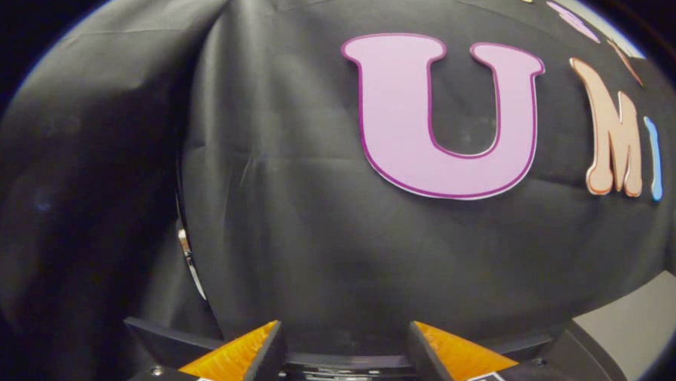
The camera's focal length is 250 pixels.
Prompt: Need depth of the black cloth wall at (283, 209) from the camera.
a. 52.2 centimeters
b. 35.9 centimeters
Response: b

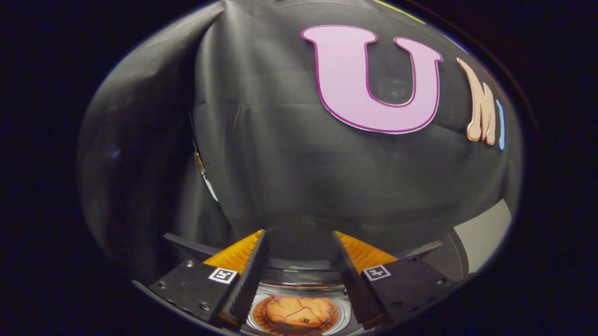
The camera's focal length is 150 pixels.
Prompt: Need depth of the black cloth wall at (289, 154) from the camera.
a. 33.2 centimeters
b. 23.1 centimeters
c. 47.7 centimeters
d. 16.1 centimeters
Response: a

